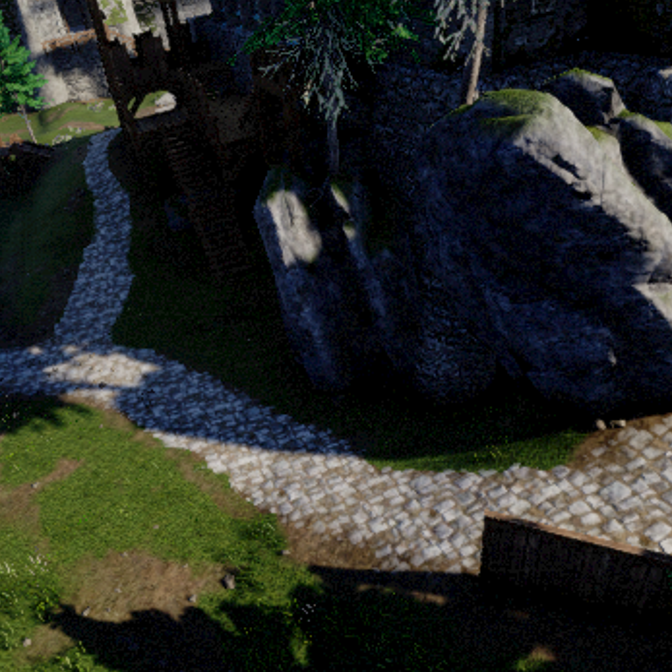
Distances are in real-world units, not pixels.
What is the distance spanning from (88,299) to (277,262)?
11.8 m

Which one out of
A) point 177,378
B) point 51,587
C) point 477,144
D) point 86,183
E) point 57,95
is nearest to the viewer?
point 477,144

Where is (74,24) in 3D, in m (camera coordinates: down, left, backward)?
(-33.12, 28.26, -65.57)

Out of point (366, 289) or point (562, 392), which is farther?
point (366, 289)

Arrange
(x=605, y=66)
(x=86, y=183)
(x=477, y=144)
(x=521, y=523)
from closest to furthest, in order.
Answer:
(x=521, y=523) < (x=477, y=144) < (x=605, y=66) < (x=86, y=183)

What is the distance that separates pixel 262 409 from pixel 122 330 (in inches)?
326

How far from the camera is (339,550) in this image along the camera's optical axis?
1412 centimetres

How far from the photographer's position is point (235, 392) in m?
20.2

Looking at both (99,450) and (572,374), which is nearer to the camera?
(572,374)

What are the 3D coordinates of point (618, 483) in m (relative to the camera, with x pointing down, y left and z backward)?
(3.09, -5.63, -13.55)

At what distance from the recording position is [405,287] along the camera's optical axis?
18437 mm

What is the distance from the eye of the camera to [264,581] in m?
13.9

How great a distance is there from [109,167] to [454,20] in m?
23.3

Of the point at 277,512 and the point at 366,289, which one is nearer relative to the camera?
the point at 277,512

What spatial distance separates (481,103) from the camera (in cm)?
1254

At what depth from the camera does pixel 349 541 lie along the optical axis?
1424 centimetres

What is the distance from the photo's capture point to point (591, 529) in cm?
1287

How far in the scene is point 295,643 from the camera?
41.6 feet

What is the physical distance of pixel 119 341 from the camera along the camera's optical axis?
77.2 ft

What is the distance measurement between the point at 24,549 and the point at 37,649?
11.2 feet

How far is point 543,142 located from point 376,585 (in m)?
9.21

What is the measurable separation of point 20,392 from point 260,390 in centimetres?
916

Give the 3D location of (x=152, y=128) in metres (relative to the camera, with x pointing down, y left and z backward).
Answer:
(-9.97, 9.10, -30.00)
